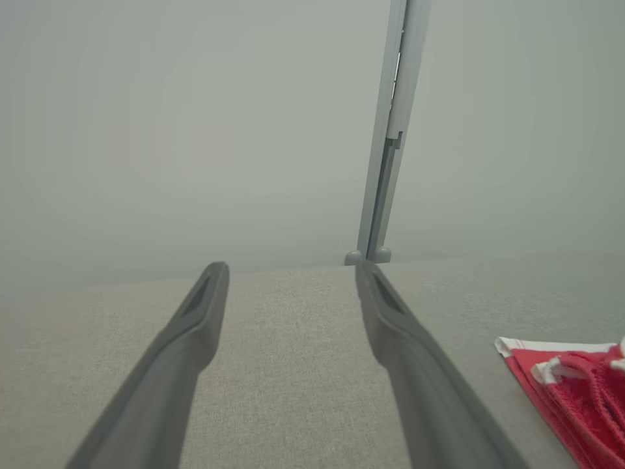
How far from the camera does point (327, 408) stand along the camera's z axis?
0.223 metres

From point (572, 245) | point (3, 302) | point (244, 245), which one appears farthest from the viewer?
point (572, 245)

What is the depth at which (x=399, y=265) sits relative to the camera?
17.58 inches

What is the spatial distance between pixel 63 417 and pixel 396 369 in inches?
9.72

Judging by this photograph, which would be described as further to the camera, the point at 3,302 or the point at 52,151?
the point at 52,151

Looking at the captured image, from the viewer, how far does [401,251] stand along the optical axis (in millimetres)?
787

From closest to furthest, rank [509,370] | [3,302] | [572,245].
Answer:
[509,370] → [3,302] → [572,245]

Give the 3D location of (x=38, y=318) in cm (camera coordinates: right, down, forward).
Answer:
(-27.4, 8.3, 29.3)

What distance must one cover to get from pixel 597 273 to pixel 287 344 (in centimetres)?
48.4

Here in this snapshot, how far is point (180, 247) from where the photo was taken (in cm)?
62.3

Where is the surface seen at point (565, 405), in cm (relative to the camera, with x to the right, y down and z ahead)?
(16.9, 11.4, 20.8)

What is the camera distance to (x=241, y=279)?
38.8cm

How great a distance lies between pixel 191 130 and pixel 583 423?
1.964 feet

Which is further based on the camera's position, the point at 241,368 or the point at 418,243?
the point at 418,243

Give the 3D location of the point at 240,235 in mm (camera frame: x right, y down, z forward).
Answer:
(-148, 3, 649)

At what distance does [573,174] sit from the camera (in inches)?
31.74

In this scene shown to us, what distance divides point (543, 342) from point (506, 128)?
0.556 metres

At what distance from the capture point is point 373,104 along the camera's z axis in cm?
62.2

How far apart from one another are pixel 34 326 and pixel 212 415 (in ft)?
0.702

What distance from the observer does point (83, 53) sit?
0.458 metres

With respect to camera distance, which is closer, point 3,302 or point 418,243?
point 3,302

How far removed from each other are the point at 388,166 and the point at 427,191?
116 millimetres

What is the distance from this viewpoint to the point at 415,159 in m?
0.692
